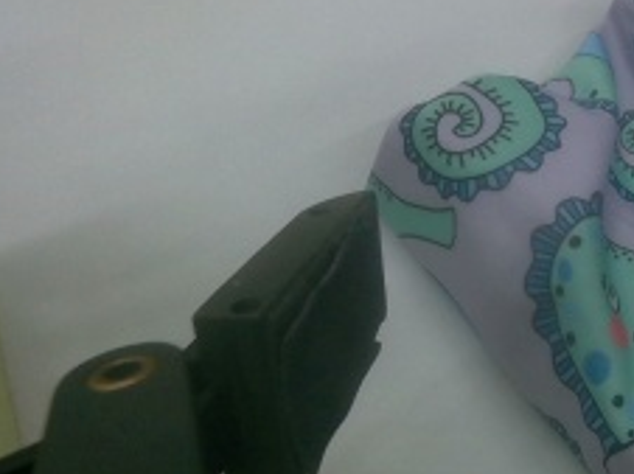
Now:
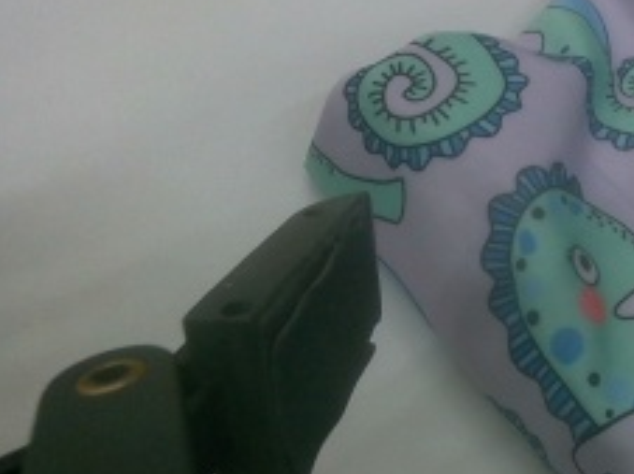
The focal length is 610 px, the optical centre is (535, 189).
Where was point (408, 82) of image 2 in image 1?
[458, 119]
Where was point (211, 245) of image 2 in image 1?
hidden
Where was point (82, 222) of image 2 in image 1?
[162, 242]
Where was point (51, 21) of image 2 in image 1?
[129, 56]
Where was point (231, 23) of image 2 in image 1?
[289, 59]
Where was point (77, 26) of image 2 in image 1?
[151, 62]
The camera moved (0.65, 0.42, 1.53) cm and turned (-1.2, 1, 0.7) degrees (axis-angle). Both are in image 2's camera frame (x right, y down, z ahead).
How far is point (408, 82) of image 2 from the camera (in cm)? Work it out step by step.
Same point in image 1: (458, 119)
Lens distortion: small
Without the rotation = (458, 119) rotated by (1.2, -1, -0.7) degrees = (446, 107)
Shift in x = 446 - 408 = 38 px
Pixels from centre = 446 - 535 = -89 px
Depth = (focal length * move right - pixels from centre * move ahead) / shift = (610 * 0.65 - (-89) * 1.53) / 38 = (396.5 - (-136.17)) / 38 = 532.67 / 38 = 14.0 cm
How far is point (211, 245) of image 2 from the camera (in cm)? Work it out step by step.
Same point in image 1: hidden, so can't triangulate
Estimated depth: about 14.9 cm
